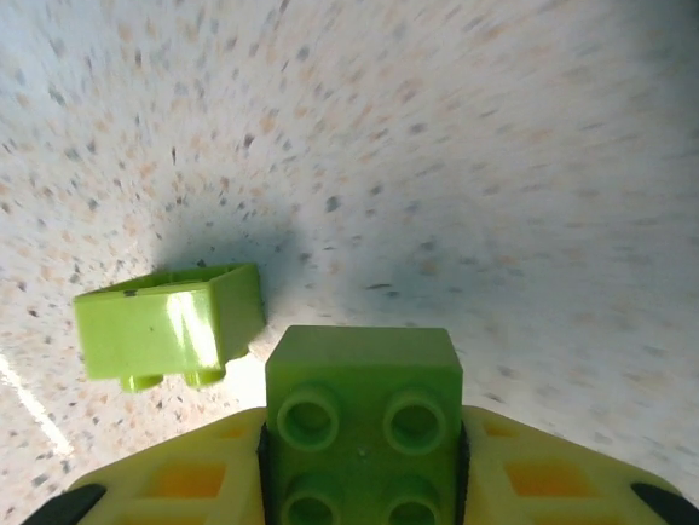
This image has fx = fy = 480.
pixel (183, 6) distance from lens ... 12.2 cm
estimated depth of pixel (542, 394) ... 12.4 cm
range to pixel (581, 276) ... 11.9 cm
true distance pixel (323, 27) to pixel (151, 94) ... 4.9 cm
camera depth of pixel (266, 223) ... 12.7 cm
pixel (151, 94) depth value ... 12.6 cm
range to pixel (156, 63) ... 12.4 cm
